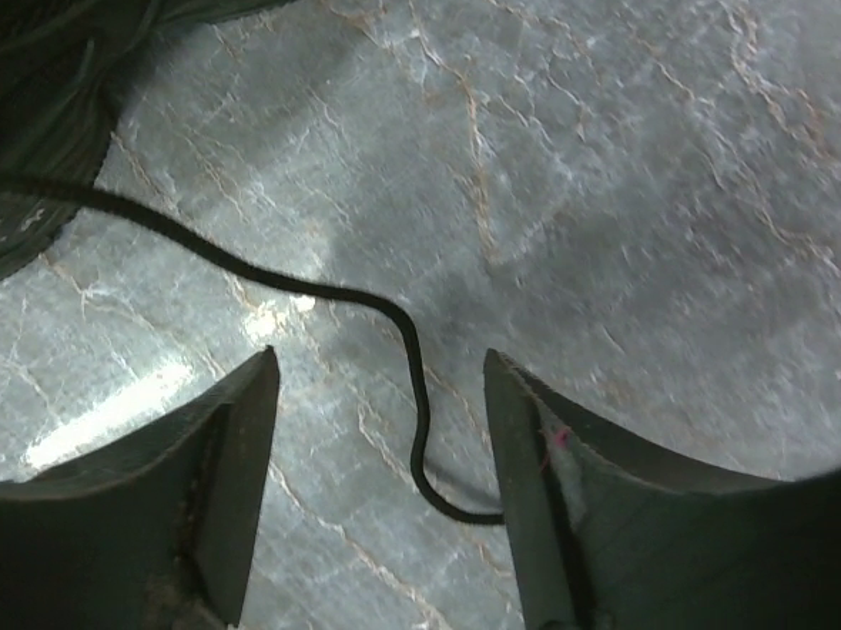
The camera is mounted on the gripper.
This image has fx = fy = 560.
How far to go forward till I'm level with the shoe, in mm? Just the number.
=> 8
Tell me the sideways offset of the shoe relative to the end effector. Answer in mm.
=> left: 53
